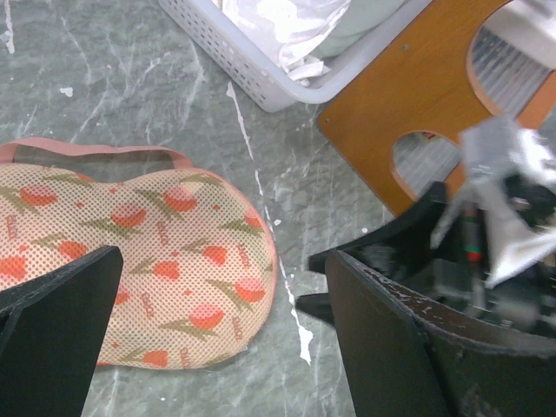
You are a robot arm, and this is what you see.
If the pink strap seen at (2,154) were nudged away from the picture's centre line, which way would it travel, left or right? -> left
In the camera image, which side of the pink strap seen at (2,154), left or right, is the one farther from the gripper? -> left
